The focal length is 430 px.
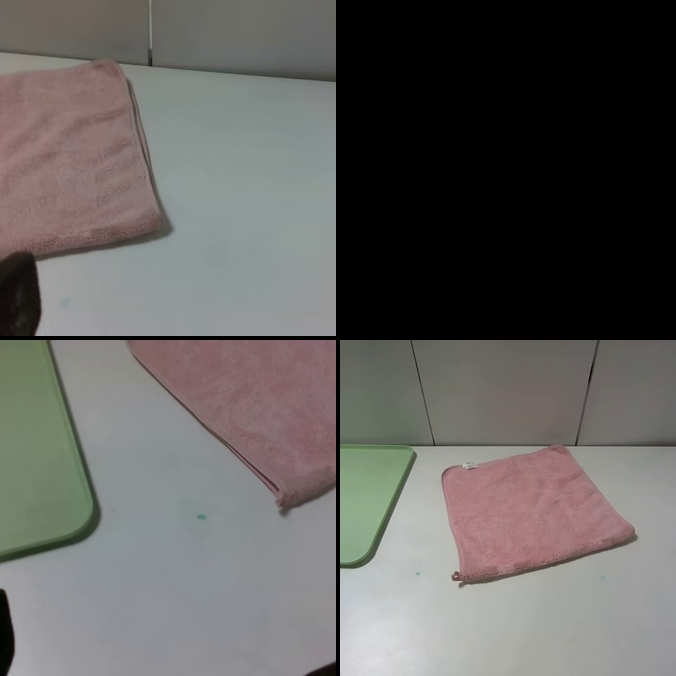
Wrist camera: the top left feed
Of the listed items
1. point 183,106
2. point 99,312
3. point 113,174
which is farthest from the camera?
point 183,106

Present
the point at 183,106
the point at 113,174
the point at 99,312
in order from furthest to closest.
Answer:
the point at 183,106
the point at 113,174
the point at 99,312

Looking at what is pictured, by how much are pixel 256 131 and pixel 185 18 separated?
0.226 m

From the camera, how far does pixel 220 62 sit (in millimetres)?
726

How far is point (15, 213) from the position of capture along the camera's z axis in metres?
0.461

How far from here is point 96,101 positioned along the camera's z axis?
603 millimetres

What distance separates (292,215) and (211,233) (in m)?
0.098

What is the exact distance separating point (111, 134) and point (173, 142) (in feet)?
0.266

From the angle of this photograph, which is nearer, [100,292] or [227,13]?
[100,292]

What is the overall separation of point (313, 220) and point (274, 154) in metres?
0.112

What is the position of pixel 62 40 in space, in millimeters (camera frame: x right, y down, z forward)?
(-173, -211, 719)

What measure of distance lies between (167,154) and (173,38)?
0.252 m

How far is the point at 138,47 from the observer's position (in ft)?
2.365

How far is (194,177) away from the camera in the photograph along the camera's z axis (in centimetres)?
51.8

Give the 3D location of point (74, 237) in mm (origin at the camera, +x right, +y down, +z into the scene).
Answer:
(-93, 70, 434)

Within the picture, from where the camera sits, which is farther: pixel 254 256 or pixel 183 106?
pixel 183 106

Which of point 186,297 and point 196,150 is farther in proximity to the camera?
point 196,150

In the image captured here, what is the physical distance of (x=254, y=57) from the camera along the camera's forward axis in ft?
2.341

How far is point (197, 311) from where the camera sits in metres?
0.398

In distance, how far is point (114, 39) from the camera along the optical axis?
0.715 meters

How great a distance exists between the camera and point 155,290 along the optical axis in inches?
16.21

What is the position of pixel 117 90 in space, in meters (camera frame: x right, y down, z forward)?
(-0.073, -0.113, 0.624)

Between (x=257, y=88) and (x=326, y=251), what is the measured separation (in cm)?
30.4
